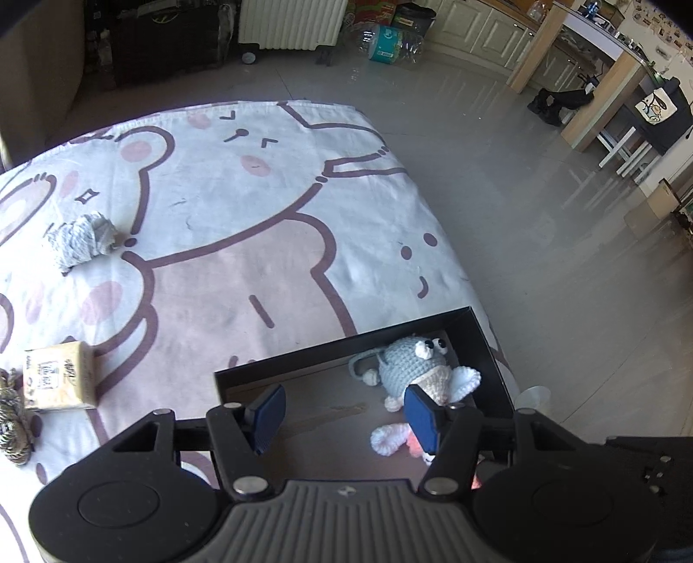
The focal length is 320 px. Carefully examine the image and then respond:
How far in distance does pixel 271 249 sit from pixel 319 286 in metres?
0.061

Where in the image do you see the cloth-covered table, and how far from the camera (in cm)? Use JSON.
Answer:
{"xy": [260, 195], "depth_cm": 33.1}

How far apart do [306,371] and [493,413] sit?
155 mm

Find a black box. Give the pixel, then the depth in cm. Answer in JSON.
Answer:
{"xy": [482, 344], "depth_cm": 23.7}

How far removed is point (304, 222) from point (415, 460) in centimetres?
25.4

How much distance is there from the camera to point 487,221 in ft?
2.263

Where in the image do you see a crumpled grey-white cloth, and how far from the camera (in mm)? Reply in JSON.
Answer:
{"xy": [80, 241], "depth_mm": 223}

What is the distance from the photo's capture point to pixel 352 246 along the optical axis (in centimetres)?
32.9

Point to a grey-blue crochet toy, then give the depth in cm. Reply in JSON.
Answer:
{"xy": [412, 360], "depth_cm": 22.5}

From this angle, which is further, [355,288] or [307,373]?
[355,288]

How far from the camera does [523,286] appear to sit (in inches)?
24.71

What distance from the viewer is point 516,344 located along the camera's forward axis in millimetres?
551

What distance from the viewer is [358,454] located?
0.241 m

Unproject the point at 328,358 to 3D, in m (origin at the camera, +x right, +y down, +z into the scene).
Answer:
(-0.012, 0.032, 0.234)

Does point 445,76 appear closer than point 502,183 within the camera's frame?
No

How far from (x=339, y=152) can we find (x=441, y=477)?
422 millimetres

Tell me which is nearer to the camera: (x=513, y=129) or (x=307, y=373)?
(x=307, y=373)

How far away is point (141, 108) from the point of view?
612 millimetres

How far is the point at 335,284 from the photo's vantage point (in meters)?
0.304

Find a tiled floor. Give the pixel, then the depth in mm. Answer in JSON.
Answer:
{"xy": [542, 217], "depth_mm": 783}

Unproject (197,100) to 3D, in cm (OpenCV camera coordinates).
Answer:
(-40.2, -58.3, 66.5)

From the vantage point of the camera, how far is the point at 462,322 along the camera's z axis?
0.835 ft

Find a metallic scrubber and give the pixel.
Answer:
(13, 422)
